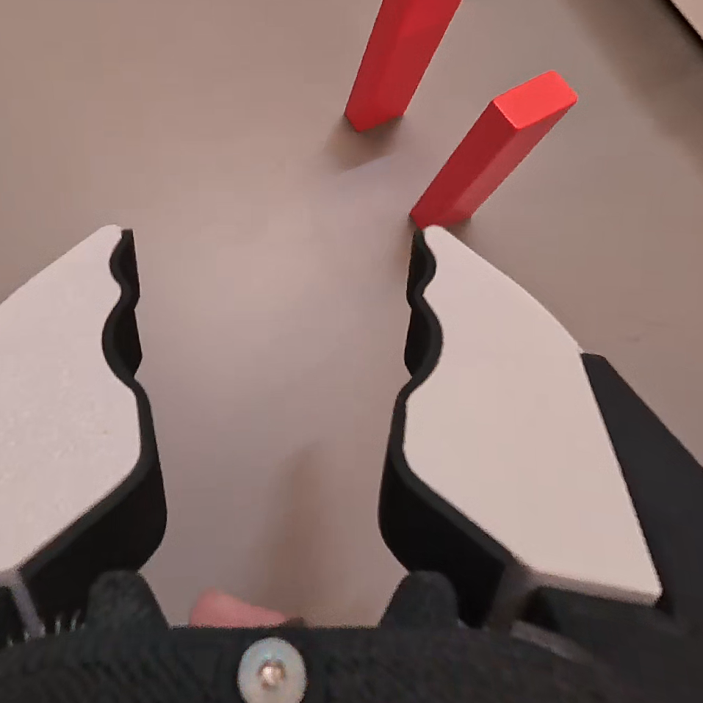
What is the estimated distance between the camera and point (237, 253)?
260 millimetres

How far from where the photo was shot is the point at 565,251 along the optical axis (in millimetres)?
300

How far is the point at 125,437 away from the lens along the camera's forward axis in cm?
7.5

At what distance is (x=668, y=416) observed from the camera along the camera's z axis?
291 millimetres

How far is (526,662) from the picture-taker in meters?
0.06

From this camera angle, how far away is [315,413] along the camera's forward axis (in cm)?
25.3

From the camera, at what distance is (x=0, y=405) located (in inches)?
3.03

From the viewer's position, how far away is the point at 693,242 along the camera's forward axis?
317 millimetres

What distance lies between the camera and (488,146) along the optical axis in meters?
0.21
